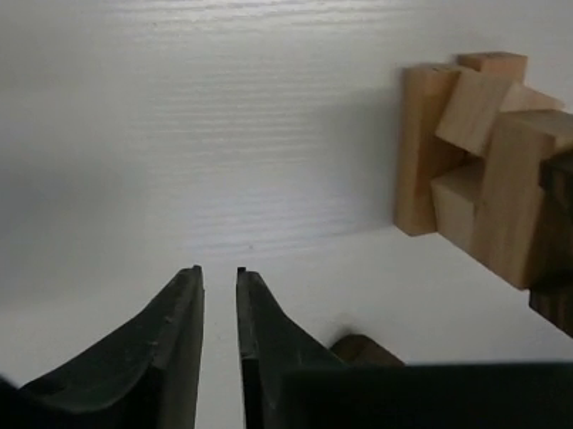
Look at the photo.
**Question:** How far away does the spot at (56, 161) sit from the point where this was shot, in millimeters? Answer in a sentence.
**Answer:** The camera is separated from the spot at (56, 161) by 199 millimeters.

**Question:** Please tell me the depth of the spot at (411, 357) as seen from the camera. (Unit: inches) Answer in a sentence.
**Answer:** From where the picture was taken, the spot at (411, 357) is about 12.2 inches away.

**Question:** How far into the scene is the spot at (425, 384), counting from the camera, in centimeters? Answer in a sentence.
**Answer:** From where the picture was taken, the spot at (425, 384) is about 3.4 centimeters away.

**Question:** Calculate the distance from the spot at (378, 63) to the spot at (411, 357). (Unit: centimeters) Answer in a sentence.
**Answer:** Measured in 3D, the distance from the spot at (378, 63) to the spot at (411, 357) is 16.4 centimeters.

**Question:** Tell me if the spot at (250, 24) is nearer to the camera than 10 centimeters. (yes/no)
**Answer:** no

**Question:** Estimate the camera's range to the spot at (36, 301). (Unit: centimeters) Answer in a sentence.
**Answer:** The estimated depth of the spot at (36, 301) from the camera is 21.7 centimeters.

